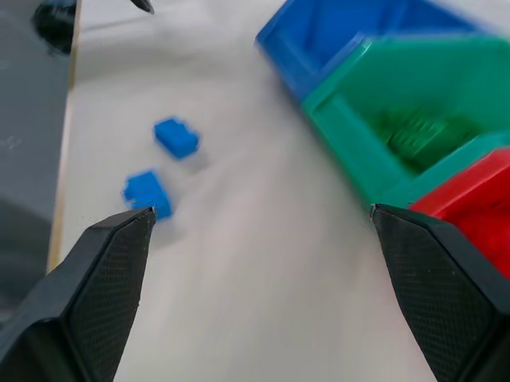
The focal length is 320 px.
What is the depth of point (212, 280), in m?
0.184
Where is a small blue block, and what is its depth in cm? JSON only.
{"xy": [172, 133], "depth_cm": 23.8}
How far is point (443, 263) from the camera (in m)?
0.067
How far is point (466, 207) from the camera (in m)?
0.171
